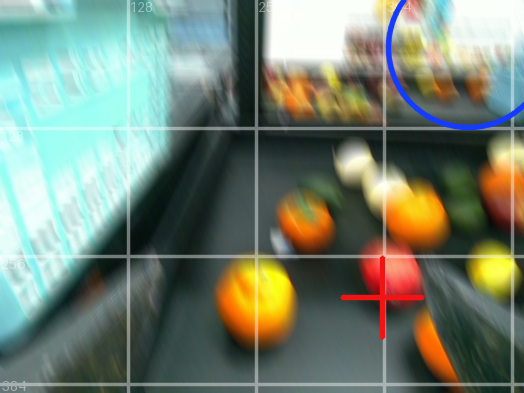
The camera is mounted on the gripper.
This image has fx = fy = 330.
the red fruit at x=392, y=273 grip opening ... 81 millimeters
